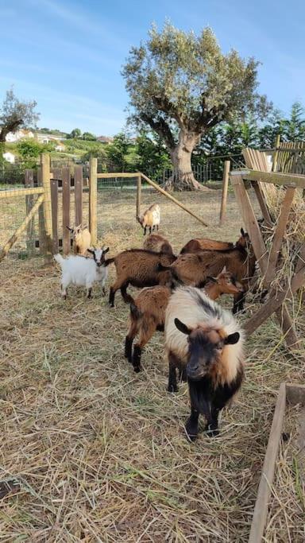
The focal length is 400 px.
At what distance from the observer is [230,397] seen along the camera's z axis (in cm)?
307

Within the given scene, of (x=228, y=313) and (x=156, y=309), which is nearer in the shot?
(x=228, y=313)

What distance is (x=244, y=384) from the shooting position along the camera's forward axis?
3.78m

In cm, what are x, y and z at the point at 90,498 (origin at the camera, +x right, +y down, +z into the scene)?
(-39, 143, 256)

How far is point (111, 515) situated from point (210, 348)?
1176mm

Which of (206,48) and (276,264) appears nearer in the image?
(276,264)

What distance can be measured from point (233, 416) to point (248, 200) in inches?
80.9

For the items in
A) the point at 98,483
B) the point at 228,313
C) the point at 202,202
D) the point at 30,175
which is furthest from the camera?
the point at 202,202

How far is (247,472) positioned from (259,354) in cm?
173

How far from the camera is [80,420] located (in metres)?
3.28

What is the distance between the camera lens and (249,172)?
12.6 feet

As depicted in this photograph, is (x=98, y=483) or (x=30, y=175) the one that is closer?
(x=98, y=483)

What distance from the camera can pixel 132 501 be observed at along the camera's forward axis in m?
2.54

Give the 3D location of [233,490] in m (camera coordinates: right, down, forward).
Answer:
(0.52, 1.42, 2.63)

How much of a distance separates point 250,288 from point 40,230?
4.31 meters

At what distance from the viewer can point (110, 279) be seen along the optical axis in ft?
22.8

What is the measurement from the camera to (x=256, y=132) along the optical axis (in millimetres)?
23547

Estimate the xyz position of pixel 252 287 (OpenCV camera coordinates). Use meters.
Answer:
(1.21, 0.19, 4.88)

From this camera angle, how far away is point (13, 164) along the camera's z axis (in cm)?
2638

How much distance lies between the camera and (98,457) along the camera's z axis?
9.41ft

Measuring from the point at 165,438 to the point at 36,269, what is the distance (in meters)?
5.01

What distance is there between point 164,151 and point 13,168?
9357 millimetres

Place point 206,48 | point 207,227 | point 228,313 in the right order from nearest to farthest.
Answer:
1. point 228,313
2. point 207,227
3. point 206,48
